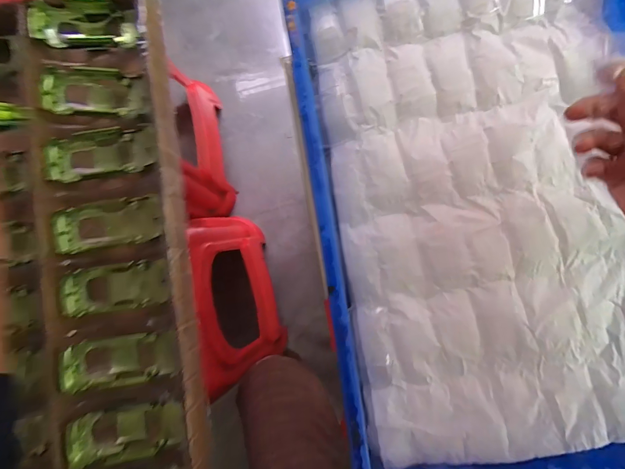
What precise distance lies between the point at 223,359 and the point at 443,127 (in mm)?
441

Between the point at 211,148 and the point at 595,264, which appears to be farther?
the point at 211,148

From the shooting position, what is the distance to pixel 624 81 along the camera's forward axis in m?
0.24

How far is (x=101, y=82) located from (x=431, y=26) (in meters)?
0.40

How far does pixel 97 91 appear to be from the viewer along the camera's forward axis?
459mm

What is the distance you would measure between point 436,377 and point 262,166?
746 mm

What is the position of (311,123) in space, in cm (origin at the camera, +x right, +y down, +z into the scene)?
(-0.1, -10.7, 33.5)

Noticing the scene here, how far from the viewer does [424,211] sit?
13.64 inches

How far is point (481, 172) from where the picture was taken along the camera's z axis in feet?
1.12

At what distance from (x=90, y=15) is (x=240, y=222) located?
495 mm

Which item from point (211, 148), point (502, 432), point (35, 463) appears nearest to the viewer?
point (502, 432)

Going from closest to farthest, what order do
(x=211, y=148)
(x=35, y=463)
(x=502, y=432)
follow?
(x=502, y=432), (x=35, y=463), (x=211, y=148)

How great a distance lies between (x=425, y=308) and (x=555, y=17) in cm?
32.7

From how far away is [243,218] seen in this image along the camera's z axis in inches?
34.62

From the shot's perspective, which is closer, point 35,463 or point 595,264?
point 595,264

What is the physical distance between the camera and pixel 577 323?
0.33 metres

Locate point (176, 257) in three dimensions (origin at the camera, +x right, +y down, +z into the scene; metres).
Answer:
(-0.156, 0.026, 0.397)

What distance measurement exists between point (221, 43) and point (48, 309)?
0.82 meters

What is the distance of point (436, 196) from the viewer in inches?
13.61

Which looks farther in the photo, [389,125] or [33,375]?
[33,375]

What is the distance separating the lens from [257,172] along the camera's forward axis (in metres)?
0.95

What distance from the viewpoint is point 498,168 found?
0.34 m

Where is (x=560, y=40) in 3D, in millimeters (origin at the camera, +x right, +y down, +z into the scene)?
(249, -195, 348)
